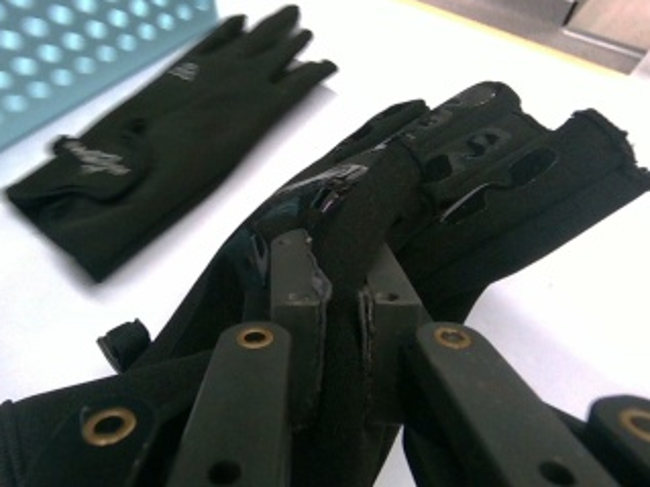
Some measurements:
(1) What's the camera depth reading for pixel x=528, y=66 in inches?
Solution: 11.3
(2) What's the camera depth reading for pixel x=310, y=386 in inches?
Solution: 3.0
(3) What's the camera depth reading for pixel x=333, y=129 in inches?
Solution: 9.9
(4) What's the camera depth reading for pixel x=1, y=263 in inches?
Solution: 7.8
(5) What's the camera depth reading for pixel x=94, y=56 in inches?
Solution: 9.7
(6) What's the camera depth reading for pixel x=549, y=267 in inches?
Solution: 8.1
